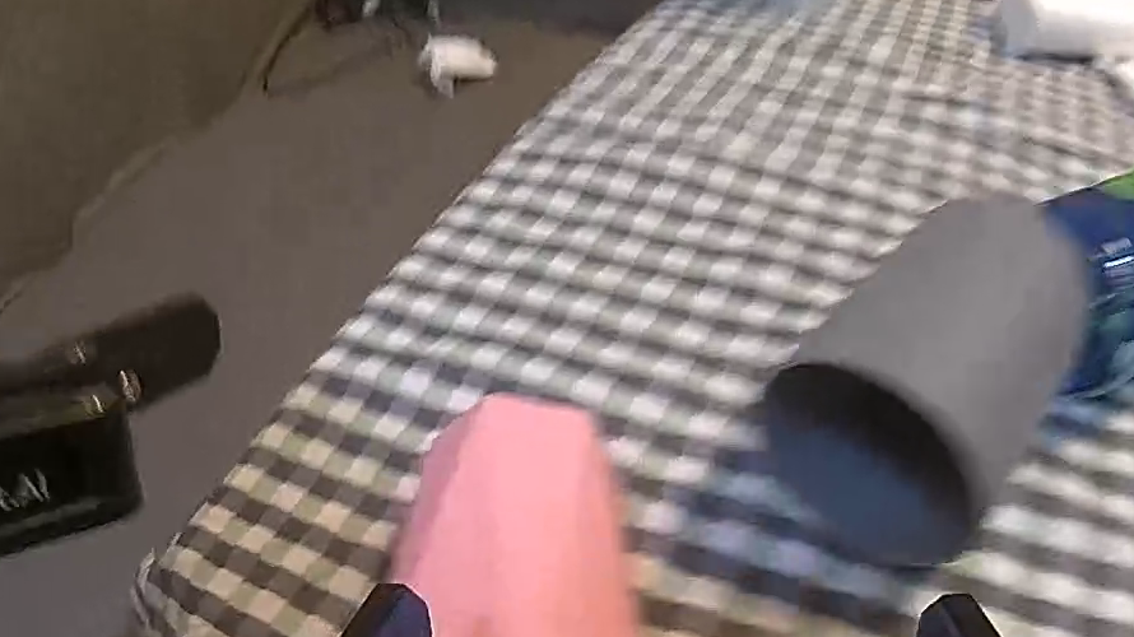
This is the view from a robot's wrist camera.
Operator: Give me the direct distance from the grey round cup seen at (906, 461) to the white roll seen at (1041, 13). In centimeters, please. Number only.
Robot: 35.6
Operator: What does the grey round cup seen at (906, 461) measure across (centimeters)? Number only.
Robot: 6.2
